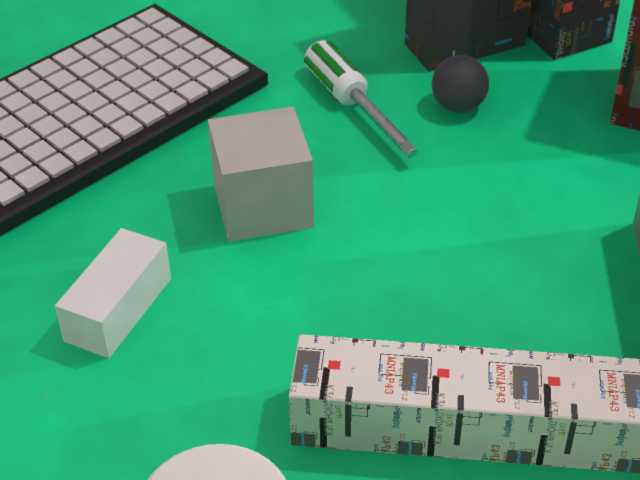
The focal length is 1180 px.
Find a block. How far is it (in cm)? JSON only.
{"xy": [113, 292], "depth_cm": 66.1}
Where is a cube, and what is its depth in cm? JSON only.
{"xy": [262, 173], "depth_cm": 70.2}
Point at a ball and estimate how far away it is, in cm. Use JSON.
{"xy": [460, 83], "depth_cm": 79.7}
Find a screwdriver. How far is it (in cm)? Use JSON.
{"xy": [350, 87], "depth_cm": 81.7}
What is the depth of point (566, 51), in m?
0.87
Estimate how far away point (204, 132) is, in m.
0.81
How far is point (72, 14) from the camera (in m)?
0.92
